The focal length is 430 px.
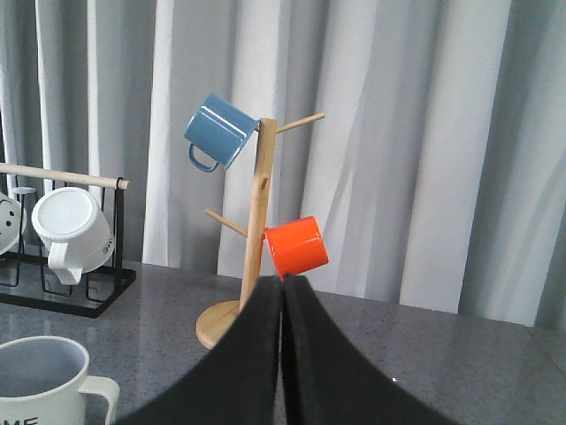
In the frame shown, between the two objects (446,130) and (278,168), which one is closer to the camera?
(446,130)

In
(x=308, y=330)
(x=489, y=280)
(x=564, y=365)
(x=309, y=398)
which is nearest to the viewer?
(x=309, y=398)

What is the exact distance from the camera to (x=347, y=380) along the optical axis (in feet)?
0.222

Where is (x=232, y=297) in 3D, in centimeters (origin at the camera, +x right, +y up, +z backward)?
(-7.5, -15.0, -68.6)

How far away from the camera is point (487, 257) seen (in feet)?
2.290

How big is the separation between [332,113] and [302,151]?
88 mm

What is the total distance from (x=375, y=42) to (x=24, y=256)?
2.115 ft

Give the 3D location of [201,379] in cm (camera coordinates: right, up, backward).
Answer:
(-1.2, -2.7, -6.7)

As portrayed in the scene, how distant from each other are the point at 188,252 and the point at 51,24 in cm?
43.0

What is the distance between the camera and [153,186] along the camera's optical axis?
733 millimetres

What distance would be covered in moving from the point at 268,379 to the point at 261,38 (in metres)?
0.648

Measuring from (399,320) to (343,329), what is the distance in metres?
0.101

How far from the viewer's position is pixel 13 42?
71.6 centimetres

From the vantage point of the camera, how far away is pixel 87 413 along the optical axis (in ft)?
1.408

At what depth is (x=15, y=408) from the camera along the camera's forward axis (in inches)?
12.09

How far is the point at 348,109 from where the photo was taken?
65.0cm

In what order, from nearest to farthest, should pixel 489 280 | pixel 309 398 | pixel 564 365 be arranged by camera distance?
1. pixel 309 398
2. pixel 564 365
3. pixel 489 280

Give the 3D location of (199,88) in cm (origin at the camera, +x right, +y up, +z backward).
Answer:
(-13.2, 18.6, -71.4)

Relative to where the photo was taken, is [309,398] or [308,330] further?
[308,330]

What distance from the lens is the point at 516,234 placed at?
2.182ft

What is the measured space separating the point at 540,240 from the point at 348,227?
0.934ft

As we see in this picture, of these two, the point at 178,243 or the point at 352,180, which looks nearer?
the point at 352,180

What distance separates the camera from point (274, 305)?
94 mm
